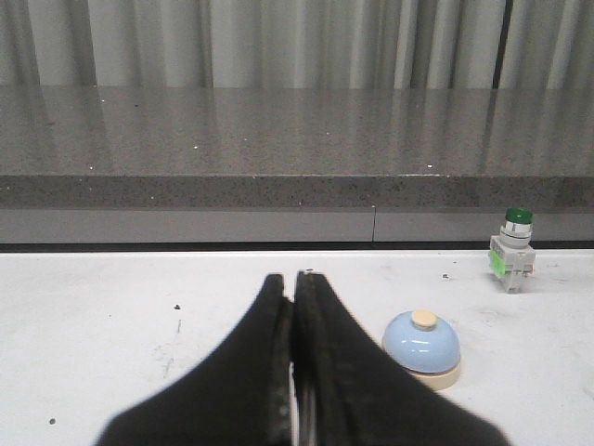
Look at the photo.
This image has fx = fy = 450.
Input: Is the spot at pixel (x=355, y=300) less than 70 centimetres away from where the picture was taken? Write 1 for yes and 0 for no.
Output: 1
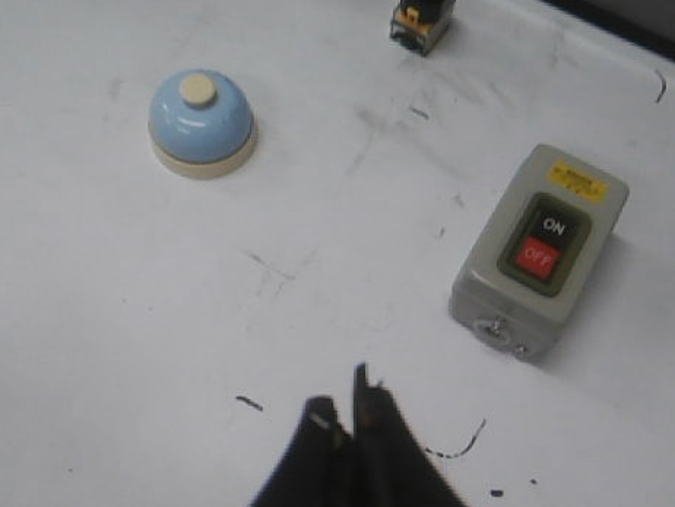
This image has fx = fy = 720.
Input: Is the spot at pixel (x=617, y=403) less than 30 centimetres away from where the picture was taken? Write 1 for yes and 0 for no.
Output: 0
